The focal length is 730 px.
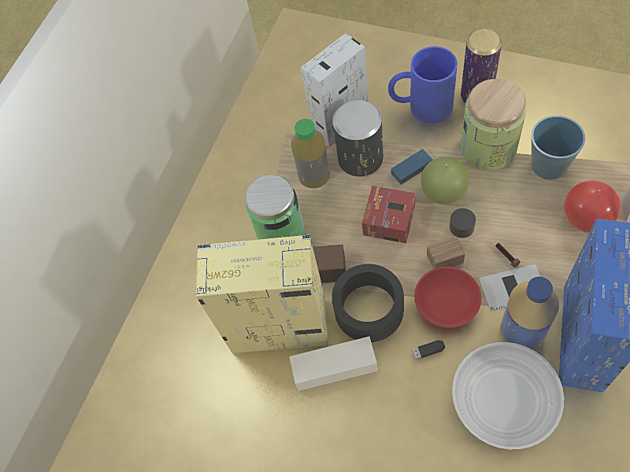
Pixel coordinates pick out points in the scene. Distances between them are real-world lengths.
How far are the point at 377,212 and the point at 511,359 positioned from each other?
28.7 cm

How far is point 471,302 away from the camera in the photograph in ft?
3.42

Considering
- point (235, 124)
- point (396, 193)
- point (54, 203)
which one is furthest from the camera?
point (235, 124)

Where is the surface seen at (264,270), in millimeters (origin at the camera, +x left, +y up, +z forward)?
(61, -41, 876)

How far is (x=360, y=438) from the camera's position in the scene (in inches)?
38.53

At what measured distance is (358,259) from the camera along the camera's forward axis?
1.10 m

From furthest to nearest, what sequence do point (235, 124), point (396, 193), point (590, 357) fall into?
point (235, 124) → point (396, 193) → point (590, 357)

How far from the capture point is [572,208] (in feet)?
3.43

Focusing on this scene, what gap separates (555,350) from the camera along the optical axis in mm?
1006

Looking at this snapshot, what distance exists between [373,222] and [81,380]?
54.2 centimetres

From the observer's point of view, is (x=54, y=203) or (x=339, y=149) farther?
(x=339, y=149)

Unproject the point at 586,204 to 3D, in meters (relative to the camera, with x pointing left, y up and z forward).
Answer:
(-0.384, 0.045, 1.031)

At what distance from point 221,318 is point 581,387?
0.49 meters

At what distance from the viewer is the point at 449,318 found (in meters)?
1.04

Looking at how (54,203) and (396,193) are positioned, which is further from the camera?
(396,193)

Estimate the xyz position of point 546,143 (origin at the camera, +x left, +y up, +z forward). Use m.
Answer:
(-0.363, 0.145, 1.139)

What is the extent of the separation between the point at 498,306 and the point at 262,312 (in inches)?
13.83

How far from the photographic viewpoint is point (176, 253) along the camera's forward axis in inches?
44.96

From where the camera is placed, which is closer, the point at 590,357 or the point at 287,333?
the point at 590,357

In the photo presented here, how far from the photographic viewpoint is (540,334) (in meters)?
0.95

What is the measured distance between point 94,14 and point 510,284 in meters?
0.69

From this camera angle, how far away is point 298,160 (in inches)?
43.61

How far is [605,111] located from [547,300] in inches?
17.49
